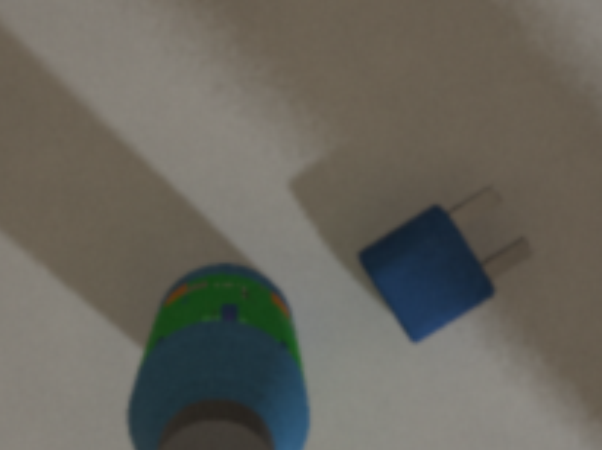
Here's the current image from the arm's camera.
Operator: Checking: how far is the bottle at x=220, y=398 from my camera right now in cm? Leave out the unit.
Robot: 21.7
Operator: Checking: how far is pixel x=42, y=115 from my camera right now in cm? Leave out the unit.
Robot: 29.5
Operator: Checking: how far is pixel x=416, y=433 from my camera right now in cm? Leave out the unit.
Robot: 32.8
